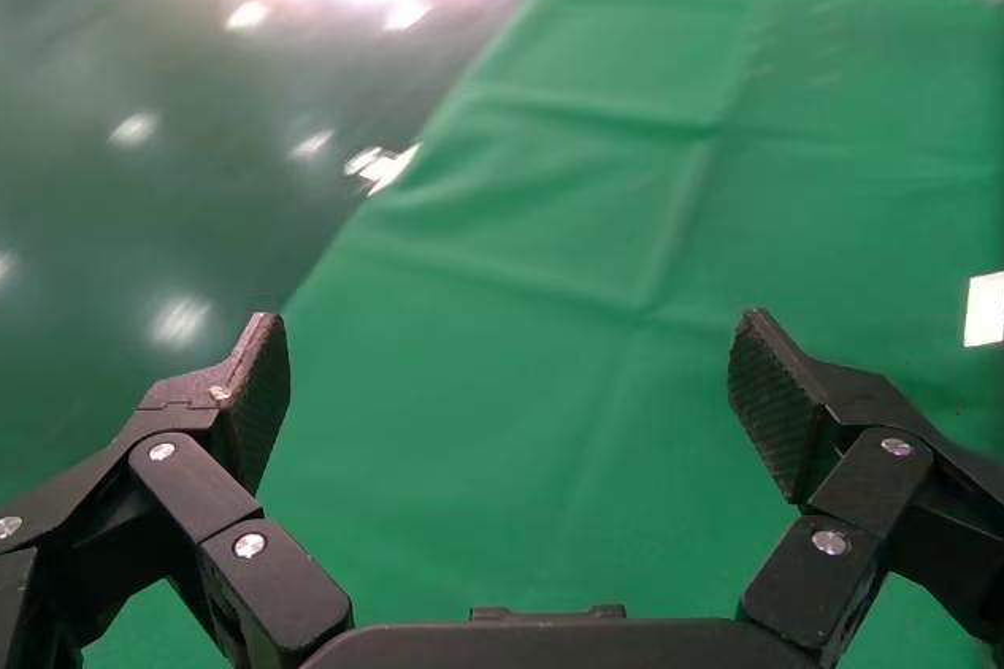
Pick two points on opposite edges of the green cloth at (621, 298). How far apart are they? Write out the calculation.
Real size ~ 56.1 cm
Edge pixels: (306, 282), (960, 316)
Apparent size = sqrt((960 - 306)**2 + (316 - 282)**2) = 655 px
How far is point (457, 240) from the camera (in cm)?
67.2
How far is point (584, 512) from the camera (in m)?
0.503
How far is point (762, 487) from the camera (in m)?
0.501
